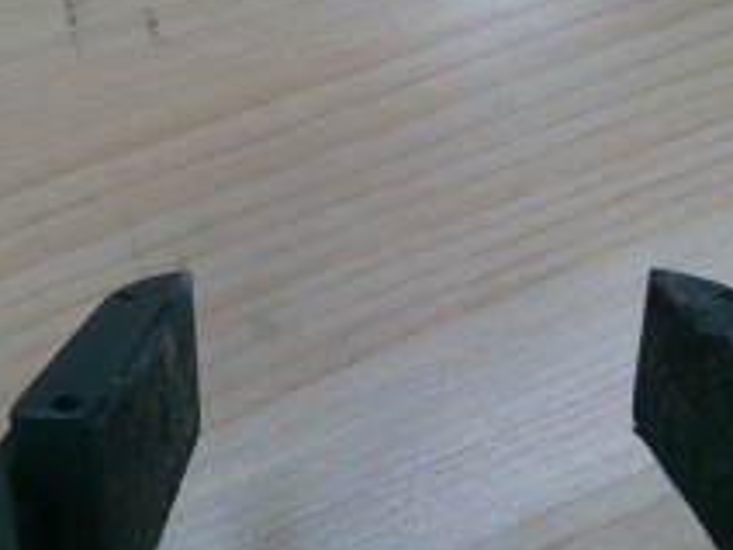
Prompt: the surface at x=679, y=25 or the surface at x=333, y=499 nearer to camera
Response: The surface at x=333, y=499

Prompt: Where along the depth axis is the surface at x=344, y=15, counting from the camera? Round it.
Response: 21 cm

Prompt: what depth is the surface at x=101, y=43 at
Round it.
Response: 20 cm

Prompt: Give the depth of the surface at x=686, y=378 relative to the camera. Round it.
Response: 9 cm

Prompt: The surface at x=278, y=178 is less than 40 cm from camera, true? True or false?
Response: True

